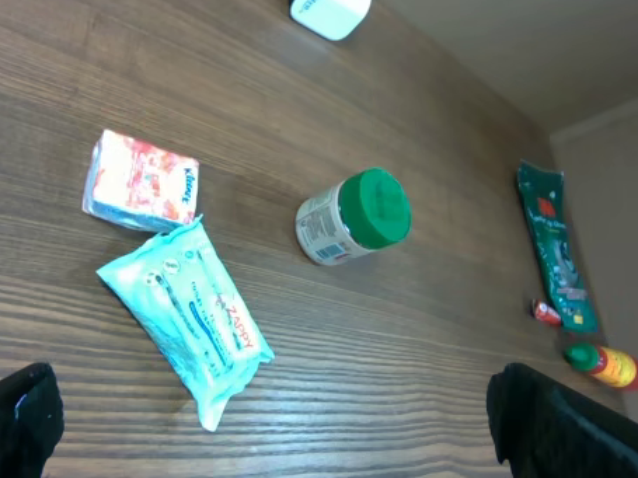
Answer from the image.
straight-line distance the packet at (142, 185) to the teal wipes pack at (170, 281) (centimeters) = 7
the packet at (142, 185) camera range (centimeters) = 30
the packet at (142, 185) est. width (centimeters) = 7
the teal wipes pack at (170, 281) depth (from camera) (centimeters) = 29
